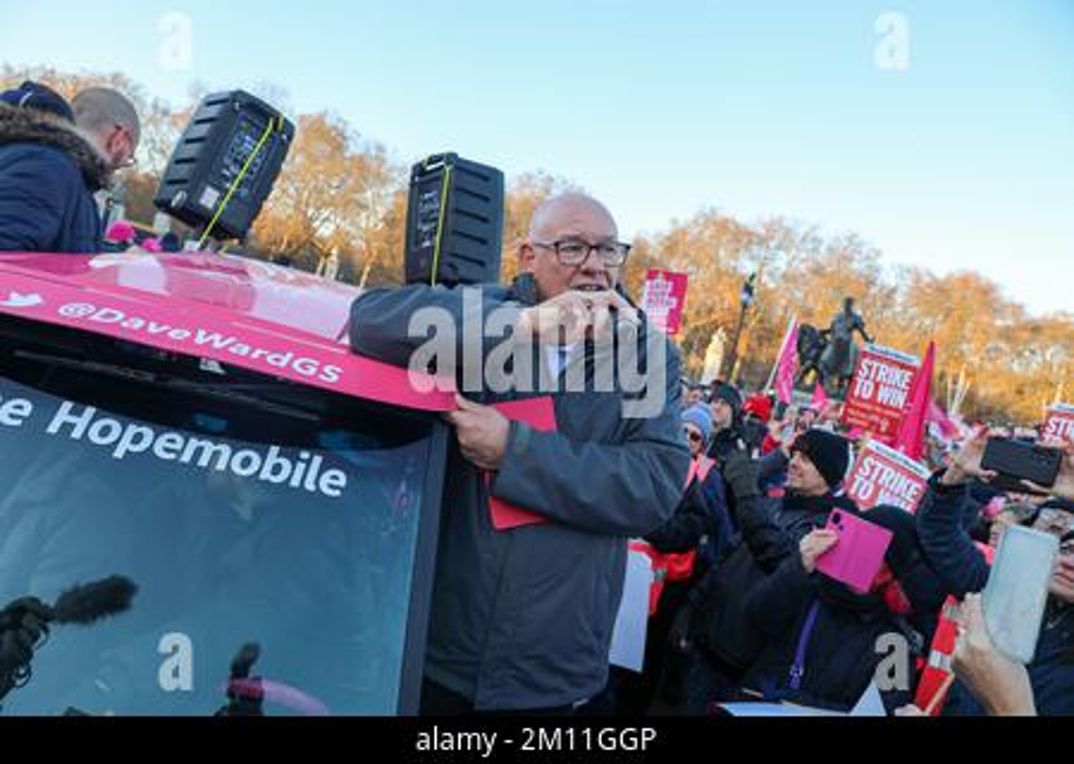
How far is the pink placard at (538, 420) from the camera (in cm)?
164.0
